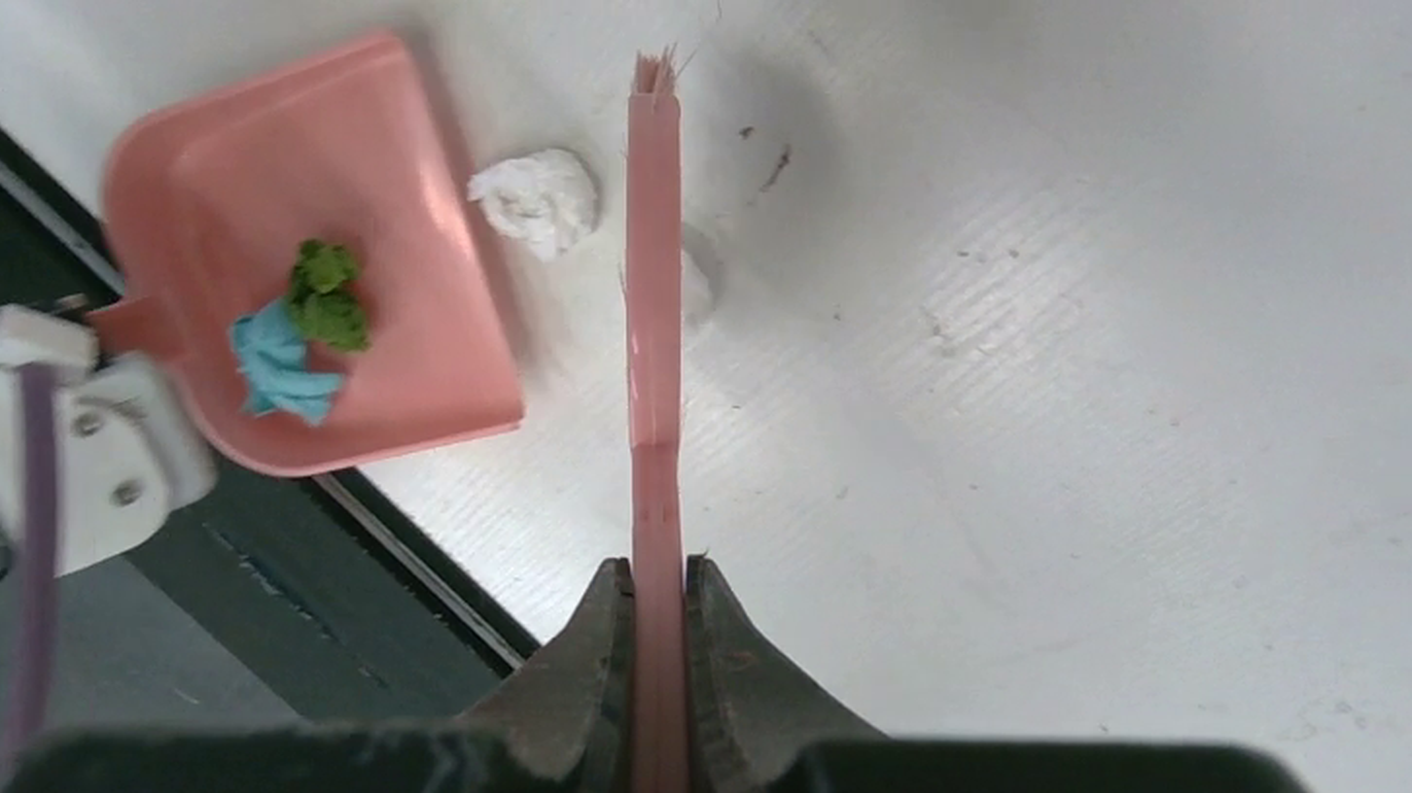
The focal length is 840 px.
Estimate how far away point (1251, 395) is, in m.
0.284
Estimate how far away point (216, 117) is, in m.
0.318
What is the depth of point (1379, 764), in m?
0.329
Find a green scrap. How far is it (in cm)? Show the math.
Position in the image: (321, 306)
Endpoints: (327, 243), (327, 344)
Size in the image = 344 - 243 = 101 px
True size ≈ 3.9 cm
Depth = focal length * true size / size in the image = 840 * 3.9 / 101 = 32.4 cm
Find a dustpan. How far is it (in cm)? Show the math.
Position in the image: (300, 156)
Endpoints: (220, 89), (346, 466)
Size in the image = sqrt((346 - 220)^2 + (466 - 89)^2) = 397 px
True size ≈ 15.0 cm
Depth = focal length * true size / size in the image = 840 * 15.0 / 397 = 31.7 cm
